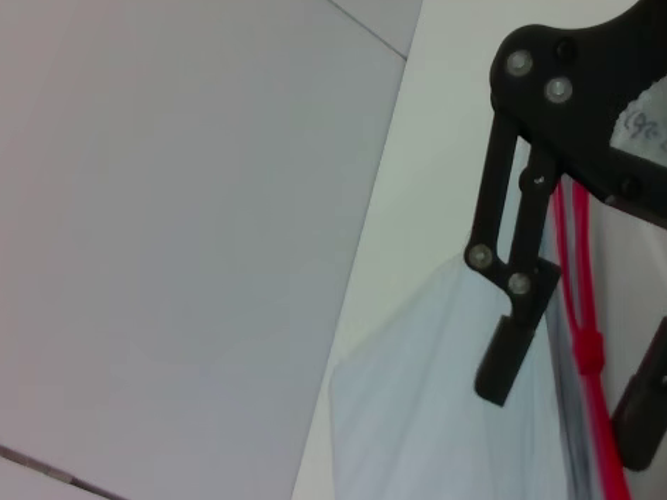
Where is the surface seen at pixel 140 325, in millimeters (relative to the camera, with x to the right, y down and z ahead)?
(-95, 37, 428)

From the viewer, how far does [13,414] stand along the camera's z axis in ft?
1.266

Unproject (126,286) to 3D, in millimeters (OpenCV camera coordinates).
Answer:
(-101, 18, 429)

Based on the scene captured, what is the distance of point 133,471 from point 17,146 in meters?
0.163

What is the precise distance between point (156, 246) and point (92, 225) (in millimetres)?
33

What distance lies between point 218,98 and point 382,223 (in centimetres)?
11.7

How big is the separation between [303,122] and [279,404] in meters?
0.168

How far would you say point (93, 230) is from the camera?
42.6 cm

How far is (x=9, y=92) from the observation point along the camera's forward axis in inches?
16.59

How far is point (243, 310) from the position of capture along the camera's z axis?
0.467 meters

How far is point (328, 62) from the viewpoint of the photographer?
535mm

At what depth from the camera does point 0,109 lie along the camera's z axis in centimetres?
41.7

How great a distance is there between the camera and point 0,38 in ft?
1.397

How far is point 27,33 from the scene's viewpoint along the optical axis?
0.433 meters

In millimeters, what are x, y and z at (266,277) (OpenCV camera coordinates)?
(-37, 15, 481)

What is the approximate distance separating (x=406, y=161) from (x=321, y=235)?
0.067 metres

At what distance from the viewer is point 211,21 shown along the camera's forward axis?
0.492 meters

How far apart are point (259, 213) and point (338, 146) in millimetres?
76

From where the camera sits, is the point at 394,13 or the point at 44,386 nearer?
the point at 44,386
